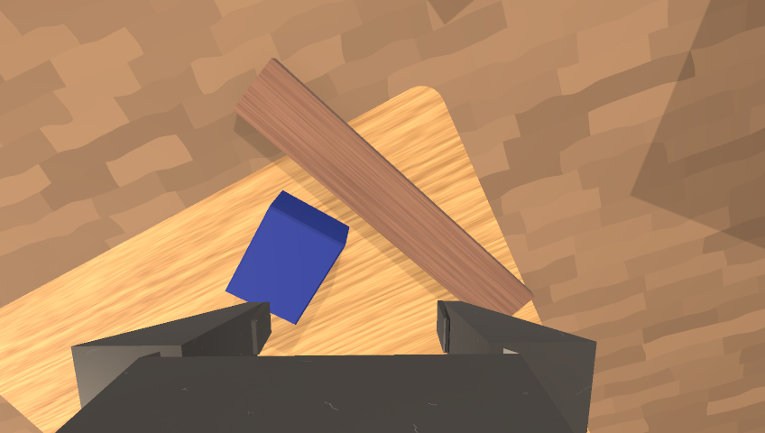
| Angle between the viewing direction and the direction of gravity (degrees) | 21 |
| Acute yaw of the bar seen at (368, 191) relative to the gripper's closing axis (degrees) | 43 |
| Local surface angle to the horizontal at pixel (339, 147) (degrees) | 0 |
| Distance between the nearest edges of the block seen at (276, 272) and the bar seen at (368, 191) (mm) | 11 |
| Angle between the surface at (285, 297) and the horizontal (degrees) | 0 |
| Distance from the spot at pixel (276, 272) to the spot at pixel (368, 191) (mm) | 66 |
